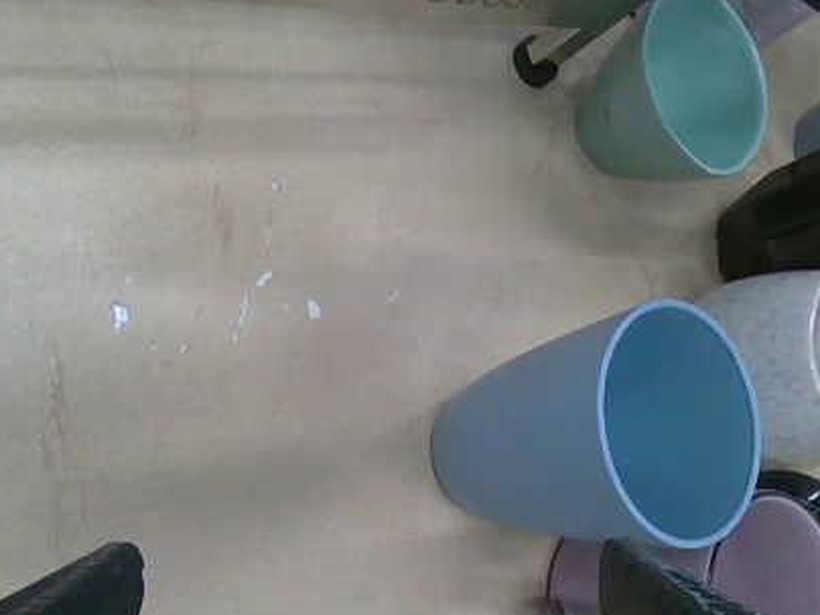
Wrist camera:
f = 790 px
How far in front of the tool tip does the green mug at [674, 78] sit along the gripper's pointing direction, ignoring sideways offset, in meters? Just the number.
0.315
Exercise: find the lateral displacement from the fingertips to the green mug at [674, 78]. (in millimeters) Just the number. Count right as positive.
+144
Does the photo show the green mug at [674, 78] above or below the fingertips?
Above.
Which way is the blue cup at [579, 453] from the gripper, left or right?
right
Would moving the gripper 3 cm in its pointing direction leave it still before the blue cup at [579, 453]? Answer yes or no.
Yes.
